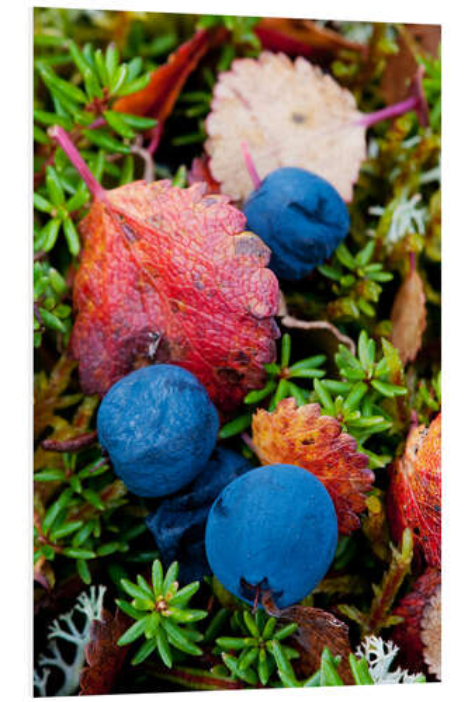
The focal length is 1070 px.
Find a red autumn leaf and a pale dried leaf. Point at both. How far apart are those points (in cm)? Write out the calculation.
Red autumn leaf: pixel (172, 291), depth ~ 8.6 cm
Pale dried leaf: pixel (283, 124), depth ~ 9.7 cm
Gap across the image ~ 1.8 cm
Depth gap = 9.7 - 8.6 = 1.1 cm
Straight-line distance = sqrt(gap across the image**2 + depth gap**2) = sqrt(1.8**2 + 1.1**2) = 2.1 cm
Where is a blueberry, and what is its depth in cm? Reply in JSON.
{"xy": [271, 534], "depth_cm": 7.3}
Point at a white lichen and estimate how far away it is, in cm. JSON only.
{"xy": [72, 638], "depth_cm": 8.4}
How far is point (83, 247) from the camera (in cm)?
9.0
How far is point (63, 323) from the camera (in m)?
0.090
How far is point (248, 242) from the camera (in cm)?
8.3
